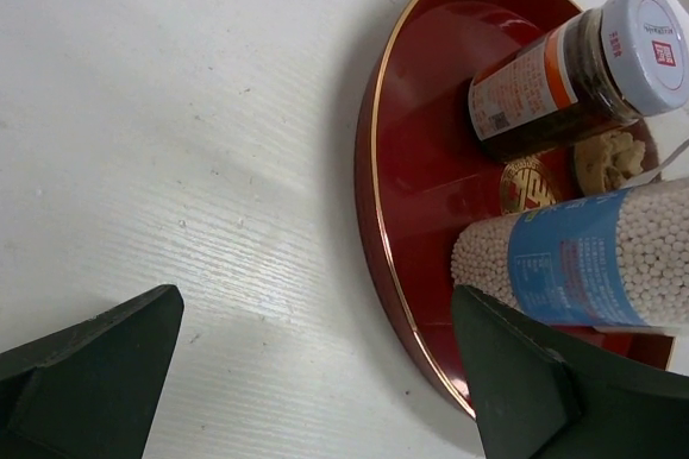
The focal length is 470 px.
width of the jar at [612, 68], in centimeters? 6 cm.
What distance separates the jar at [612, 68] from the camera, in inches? 8 in.
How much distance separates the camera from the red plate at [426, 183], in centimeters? 25 cm.
